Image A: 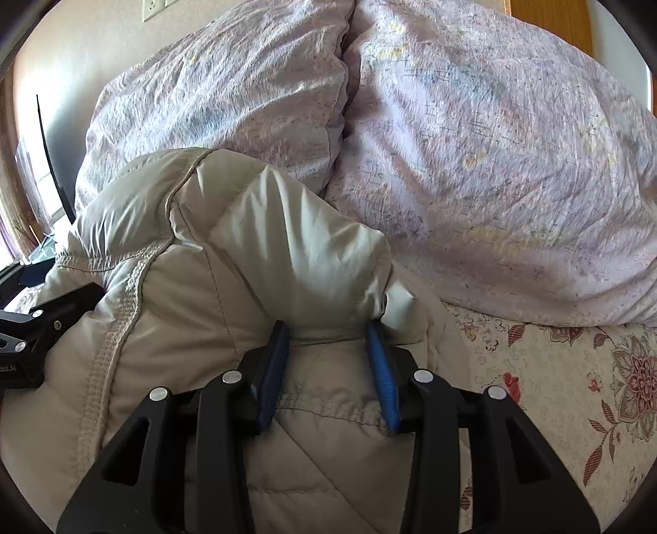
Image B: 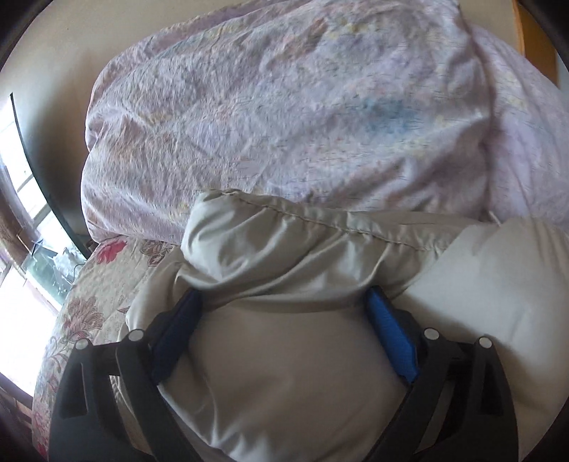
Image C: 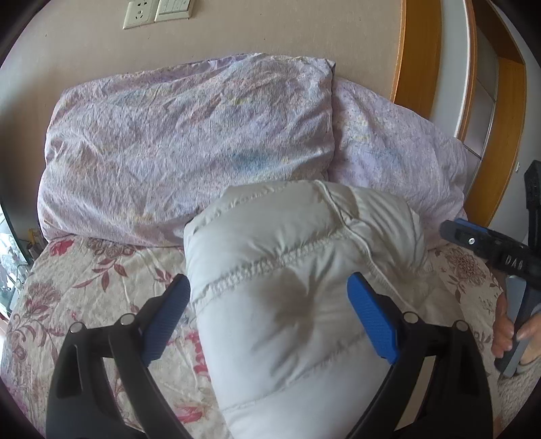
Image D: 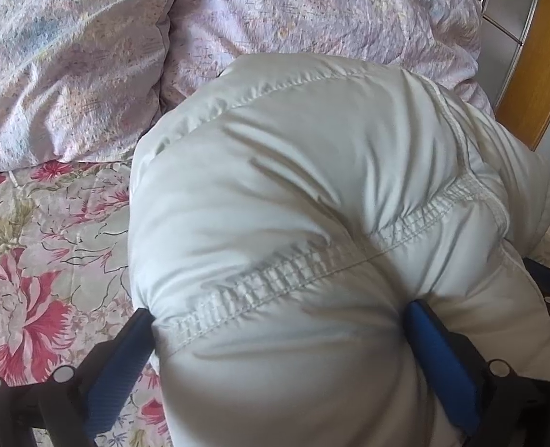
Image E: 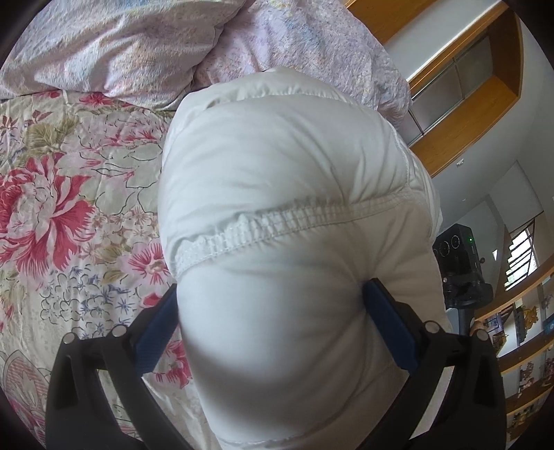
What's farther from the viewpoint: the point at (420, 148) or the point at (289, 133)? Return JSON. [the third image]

{"value": "point at (420, 148)"}

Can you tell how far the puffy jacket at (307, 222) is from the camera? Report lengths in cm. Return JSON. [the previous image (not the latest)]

{"value_cm": 9.6}

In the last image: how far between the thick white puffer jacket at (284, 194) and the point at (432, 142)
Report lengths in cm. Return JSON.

{"value_cm": 169.2}

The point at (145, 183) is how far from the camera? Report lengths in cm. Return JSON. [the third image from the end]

{"value_cm": 29.1}

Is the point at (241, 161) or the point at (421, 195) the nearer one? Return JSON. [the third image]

{"value": "point at (241, 161)"}

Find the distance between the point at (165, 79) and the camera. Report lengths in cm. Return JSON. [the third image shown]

{"value_cm": 27.7}

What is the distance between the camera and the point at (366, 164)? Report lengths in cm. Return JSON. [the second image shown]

{"value_cm": 17.0}

